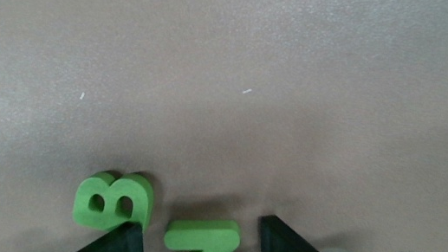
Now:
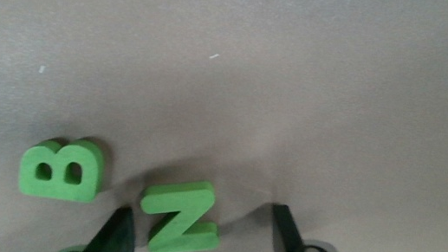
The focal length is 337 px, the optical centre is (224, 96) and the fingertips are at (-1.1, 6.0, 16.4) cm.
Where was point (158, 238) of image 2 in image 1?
out of view
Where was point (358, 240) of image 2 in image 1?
out of view
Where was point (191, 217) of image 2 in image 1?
out of view
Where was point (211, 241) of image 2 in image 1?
out of view
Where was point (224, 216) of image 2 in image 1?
out of view
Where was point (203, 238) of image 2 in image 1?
out of view
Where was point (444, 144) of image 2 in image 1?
out of view
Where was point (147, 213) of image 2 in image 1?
[170, 249]
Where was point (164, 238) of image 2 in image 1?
out of view
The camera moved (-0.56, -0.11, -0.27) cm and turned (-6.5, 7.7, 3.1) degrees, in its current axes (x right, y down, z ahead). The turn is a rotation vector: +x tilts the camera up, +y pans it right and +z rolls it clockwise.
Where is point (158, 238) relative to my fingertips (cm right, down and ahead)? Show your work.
Same point in image 1: out of view, so can't triangulate
Estimated depth ≈ 14.6 cm
Right of the camera = (x − centre x) × depth / focal length = (158 − 224) × 14.6 / 337 = -2.9 cm
Down from the camera = (y − centre y) × depth / focal length = (238 − 96) × 14.6 / 337 = 6.2 cm
Offset = (right, down, depth) − fingertips = (-2.9, 6.2, 14.6) − (-1.1, 6.0, 16.4) = (-1.8, 0.2, -1.8) cm
Between the fingers? yes
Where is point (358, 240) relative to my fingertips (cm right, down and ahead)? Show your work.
Same point in image 1: out of view, so can't triangulate
Estimated depth ≈ 16.2 cm
Right of the camera = (x − centre x) × depth / focal length = (358 − 224) × 16.2 / 337 = 6.4 cm
Down from the camera = (y − centre y) × depth / focal length = (240 − 96) × 16.2 / 337 = 6.9 cm
Offset = (right, down, depth) − fingertips = (6.4, 6.9, 16.2) − (-1.1, 6.0, 16.4) = (7.5, 0.9, -0.2) cm
Between the fingers? no
